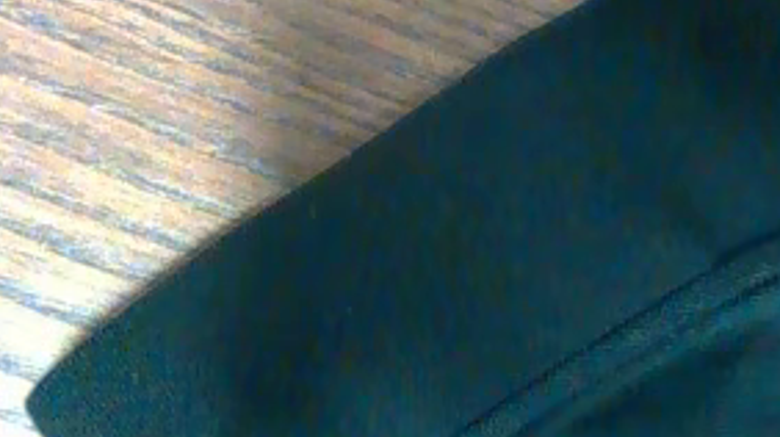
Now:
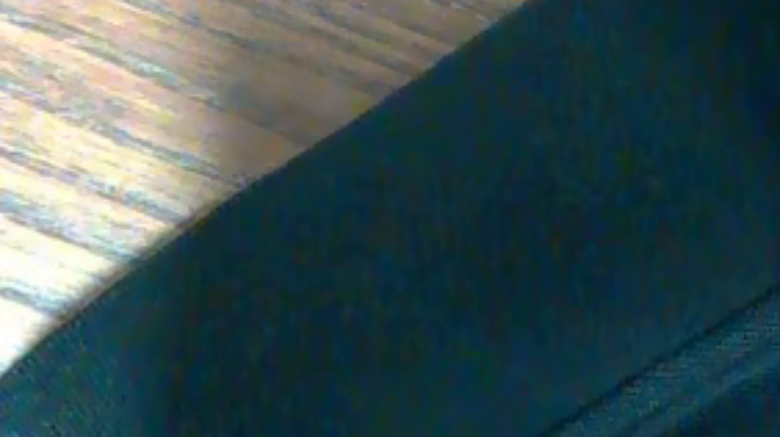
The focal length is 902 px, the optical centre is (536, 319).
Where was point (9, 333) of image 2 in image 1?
[48, 343]
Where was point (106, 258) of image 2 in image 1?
[128, 281]
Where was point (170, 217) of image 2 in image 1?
[180, 246]
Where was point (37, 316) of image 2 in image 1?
[71, 329]
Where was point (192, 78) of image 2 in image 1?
[199, 135]
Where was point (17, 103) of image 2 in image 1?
[58, 157]
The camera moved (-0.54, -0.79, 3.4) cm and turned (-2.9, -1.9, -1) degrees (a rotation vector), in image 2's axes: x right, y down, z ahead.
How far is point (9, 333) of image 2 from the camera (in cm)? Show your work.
Same point in image 1: (48, 343)
Lens distortion: small
Without the rotation = (48, 343) rotated by (2.9, 1.9, 1) degrees = (86, 289)
Parallax in x = 86 − 9 = 77 px
Pixels from centre = 86 − 536 = -450 px
Depth = (focal length × move right − pixels from centre × move ahead) ÷ parallax = (902 × (-0.54) − (-450) × 3.4) ÷ 77 = (-487.08 − (-1530)) ÷ 77 = 1042.92 ÷ 77 = 13.5 cm
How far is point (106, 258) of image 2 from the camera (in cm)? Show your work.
Same point in image 1: (128, 281)
Lens distortion: small
Without the rotation = (128, 281) rotated by (2.9, 1.9, 1) degrees = (163, 229)
Parallax in x = 163 − 106 = 57 px
Pixels from centre = 163 − 536 = -373 px
Depth = (focal length × move right − pixels from centre × move ahead) ÷ parallax = (902 × (-0.54) − (-373) × 3.4) ÷ 57 = (-487.08 − (-1268.2)) ÷ 57 = 781.12 ÷ 57 = 13.7 cm
